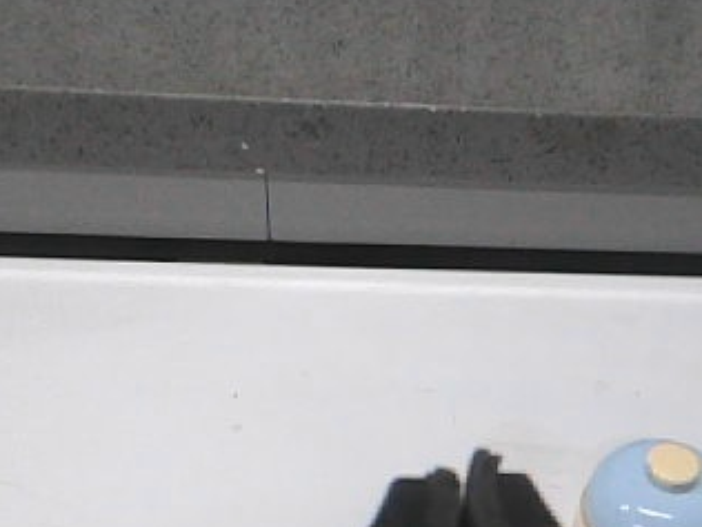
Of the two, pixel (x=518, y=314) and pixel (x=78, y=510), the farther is pixel (x=518, y=314).
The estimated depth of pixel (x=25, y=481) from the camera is 444 millimetres.
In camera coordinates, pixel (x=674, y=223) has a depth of 541 millimetres.
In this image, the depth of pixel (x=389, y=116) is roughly 500 millimetres.
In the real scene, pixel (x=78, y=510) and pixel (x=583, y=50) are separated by 322 millimetres, point to point.
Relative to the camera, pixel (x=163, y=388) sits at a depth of 487 millimetres.
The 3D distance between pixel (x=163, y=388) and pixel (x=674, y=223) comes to 262 millimetres.
